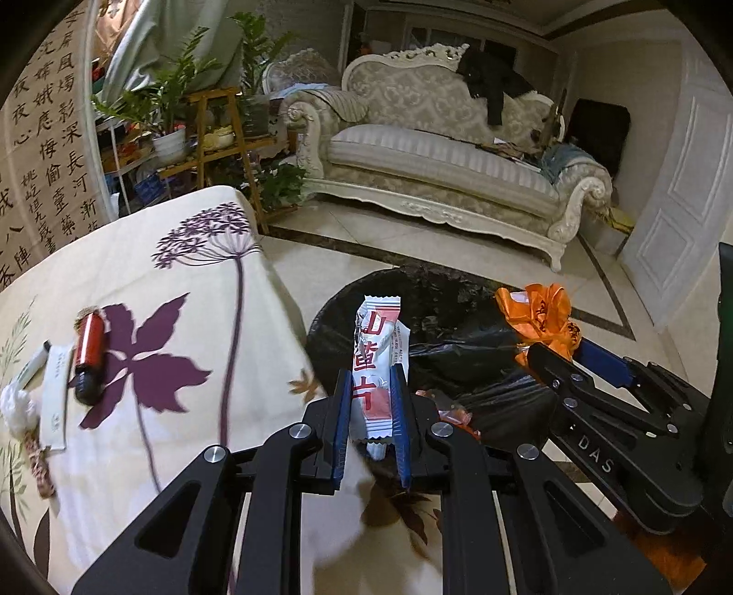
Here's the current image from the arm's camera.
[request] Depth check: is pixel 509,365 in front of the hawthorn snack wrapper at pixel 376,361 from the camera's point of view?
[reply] No.
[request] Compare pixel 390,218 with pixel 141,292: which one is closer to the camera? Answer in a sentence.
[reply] From the camera's viewpoint, the closer of pixel 390,218 and pixel 141,292 is pixel 141,292.
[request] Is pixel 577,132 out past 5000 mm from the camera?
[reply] No.
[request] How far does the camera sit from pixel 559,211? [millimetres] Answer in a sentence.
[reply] The range from the camera to pixel 559,211 is 1185 mm.
